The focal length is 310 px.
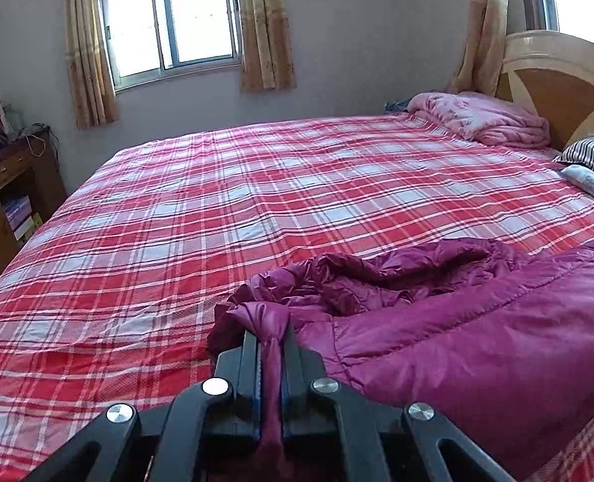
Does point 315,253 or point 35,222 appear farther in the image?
point 35,222

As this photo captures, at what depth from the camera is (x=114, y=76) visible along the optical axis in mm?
1750

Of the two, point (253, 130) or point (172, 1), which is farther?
point (172, 1)

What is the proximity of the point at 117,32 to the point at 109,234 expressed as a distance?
81.78 inches

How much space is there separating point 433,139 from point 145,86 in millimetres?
1874

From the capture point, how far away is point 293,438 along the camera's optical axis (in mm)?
65

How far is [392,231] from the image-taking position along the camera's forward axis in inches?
19.97

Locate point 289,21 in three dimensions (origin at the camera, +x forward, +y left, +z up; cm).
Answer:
(178.0, 1.0, 153.4)

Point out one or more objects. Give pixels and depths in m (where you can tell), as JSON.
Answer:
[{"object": "wooden headboard", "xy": [563, 93]}, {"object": "pink folded blanket", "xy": [478, 115], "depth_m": 1.003}, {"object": "bed", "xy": [261, 209], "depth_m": 0.587}, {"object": "magenta quilted puffer jacket", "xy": [488, 325]}]

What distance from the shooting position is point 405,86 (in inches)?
85.23

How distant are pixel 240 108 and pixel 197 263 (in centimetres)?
188.3

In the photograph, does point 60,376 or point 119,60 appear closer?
point 60,376

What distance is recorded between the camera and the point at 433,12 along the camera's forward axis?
1.87 metres

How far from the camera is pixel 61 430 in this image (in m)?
0.20

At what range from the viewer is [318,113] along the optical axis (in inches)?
84.94

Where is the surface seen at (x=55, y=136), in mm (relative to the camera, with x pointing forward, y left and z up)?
(1735, 1804, 812)

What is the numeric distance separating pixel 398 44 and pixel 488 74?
1011 mm

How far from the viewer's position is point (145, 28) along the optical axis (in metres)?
1.66
